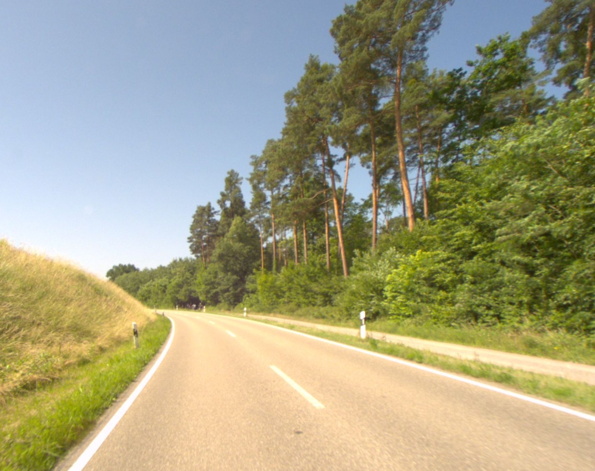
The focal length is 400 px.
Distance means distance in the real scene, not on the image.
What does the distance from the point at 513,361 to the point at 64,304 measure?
16.4 m

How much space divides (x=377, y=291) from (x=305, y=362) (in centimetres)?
2099

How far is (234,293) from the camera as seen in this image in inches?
2781

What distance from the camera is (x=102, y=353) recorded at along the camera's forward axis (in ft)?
39.8

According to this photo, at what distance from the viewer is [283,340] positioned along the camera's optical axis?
55.2ft

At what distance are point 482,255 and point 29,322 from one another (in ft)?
66.6

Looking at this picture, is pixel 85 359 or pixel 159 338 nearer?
pixel 85 359

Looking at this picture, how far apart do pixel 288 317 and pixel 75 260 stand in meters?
26.0

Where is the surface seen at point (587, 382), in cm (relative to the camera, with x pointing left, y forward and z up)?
(-663, 1073, -357)

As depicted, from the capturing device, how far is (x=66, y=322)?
1240cm

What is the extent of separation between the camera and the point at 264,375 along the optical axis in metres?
8.91

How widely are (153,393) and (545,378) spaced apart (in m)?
9.74

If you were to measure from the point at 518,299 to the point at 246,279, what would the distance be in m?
55.4

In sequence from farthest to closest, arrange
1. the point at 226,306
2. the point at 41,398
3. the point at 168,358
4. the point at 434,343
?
the point at 226,306, the point at 434,343, the point at 168,358, the point at 41,398

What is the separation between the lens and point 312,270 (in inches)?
1935

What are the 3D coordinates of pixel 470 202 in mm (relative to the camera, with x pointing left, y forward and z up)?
(-8309, 23458, 1429)

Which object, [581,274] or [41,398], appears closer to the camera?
[41,398]

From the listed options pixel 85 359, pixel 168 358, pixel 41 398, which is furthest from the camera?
pixel 168 358

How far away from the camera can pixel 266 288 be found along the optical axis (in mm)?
56093

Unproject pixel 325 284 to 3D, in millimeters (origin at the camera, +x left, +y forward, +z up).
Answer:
(-2570, 44297, -5390)

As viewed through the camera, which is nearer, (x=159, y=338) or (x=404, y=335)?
(x=159, y=338)

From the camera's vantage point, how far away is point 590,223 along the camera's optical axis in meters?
15.5

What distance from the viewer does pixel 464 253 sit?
22.2 metres
